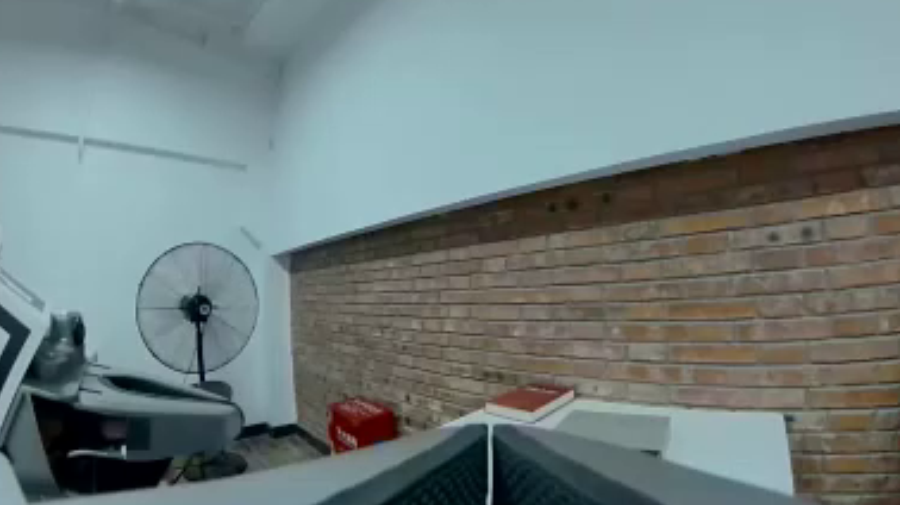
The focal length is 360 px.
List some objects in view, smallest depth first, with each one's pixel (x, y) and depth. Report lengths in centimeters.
1. red book: [525, 403]; 93.6 cm
2. red box: [353, 422]; 143.8 cm
3. black standing fan: [198, 306]; 167.4 cm

